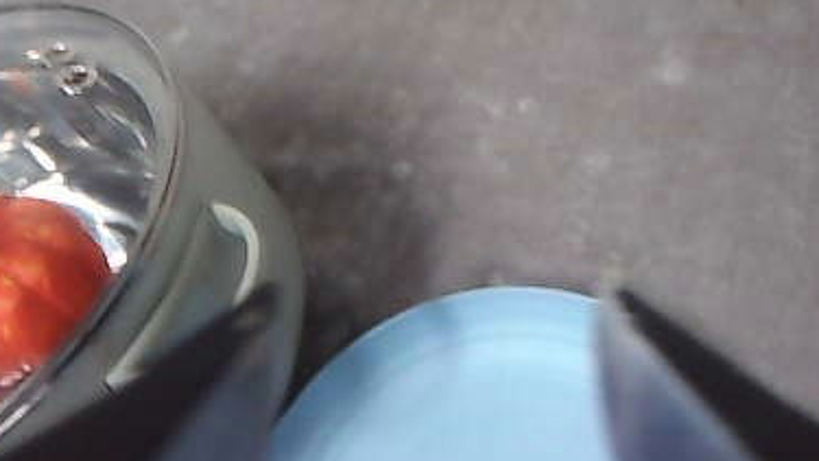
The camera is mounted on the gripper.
**Question:** Along the approach vector, what's the offset from the TCP to the plate @ (446, 451), in metres? A rough figure will do.
**Answer:** Around 0.21 m

**Question:** If I want the jaws centered on the plate @ (446, 451) vertically in the wrist view, how far up or down do I go, in metres? A rough figure will do.
**Answer:** 0.20 m down

